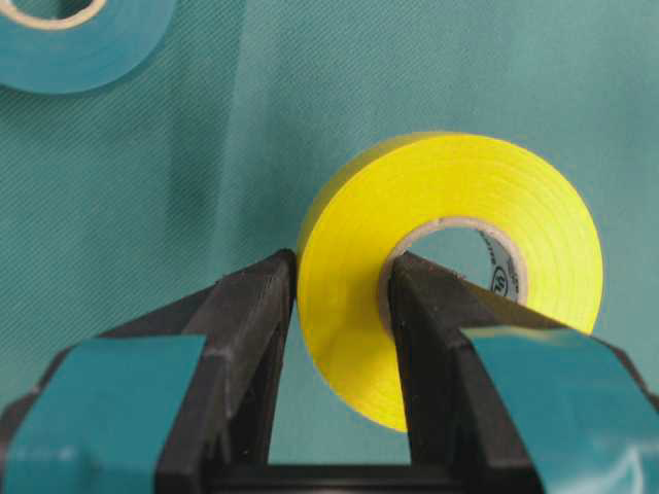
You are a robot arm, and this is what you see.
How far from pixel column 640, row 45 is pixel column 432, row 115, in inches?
3.4 in

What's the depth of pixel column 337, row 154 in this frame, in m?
0.224 m

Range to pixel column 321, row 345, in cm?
14.9 cm

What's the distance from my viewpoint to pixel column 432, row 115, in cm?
23.0 cm

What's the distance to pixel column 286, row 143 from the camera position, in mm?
219 mm

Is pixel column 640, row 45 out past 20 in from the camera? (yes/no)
no

